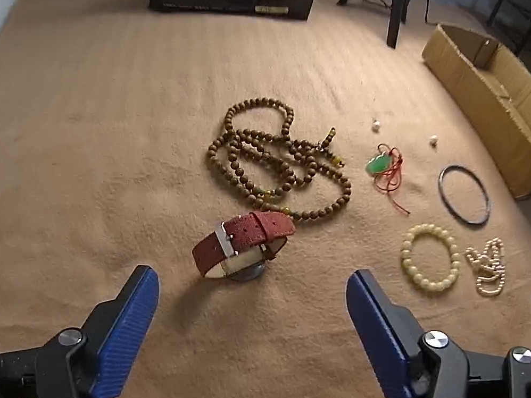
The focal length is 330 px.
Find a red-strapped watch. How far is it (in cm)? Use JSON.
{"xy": [249, 239], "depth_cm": 17.9}
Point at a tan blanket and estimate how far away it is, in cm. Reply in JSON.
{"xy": [66, 172], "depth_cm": 24.4}
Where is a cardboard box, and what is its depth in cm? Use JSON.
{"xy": [524, 149], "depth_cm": 25.3}
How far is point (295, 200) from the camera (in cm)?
25.4
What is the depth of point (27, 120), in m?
0.270
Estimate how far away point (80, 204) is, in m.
0.231
